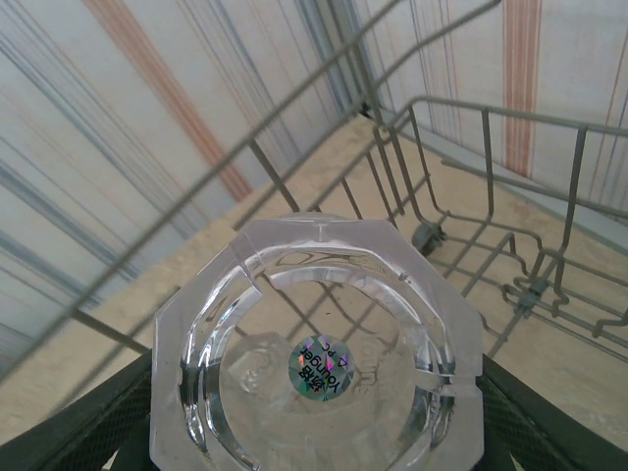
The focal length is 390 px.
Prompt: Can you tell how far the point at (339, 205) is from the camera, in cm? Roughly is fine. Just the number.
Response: 50

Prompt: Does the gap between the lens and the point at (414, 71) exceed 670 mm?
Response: nope

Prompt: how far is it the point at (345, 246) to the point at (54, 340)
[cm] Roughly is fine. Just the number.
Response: 63

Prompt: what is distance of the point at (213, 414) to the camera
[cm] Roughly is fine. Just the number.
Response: 8

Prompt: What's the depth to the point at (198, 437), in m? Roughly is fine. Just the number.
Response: 0.07

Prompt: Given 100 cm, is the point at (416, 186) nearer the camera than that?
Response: yep

